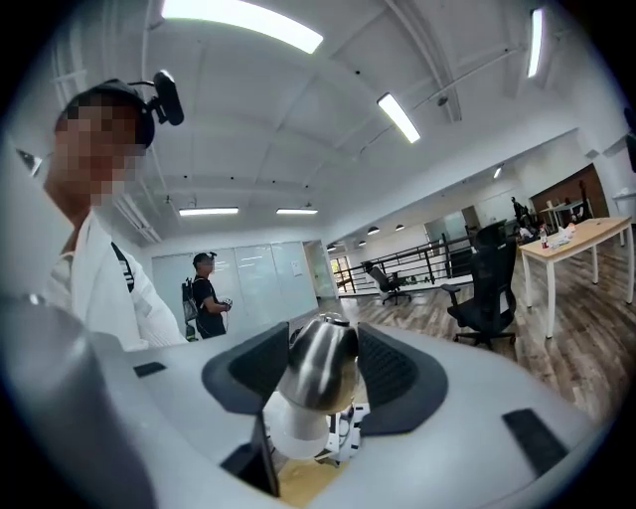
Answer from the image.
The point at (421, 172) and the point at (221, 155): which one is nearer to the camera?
The point at (221, 155)

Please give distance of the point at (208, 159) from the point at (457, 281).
6.14 m

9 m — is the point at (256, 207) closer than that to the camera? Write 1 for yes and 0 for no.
1

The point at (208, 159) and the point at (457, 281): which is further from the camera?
The point at (457, 281)

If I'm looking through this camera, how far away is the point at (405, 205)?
3.47 m

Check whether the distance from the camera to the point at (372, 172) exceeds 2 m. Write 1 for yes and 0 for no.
1

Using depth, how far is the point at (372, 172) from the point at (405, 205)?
1.41 m

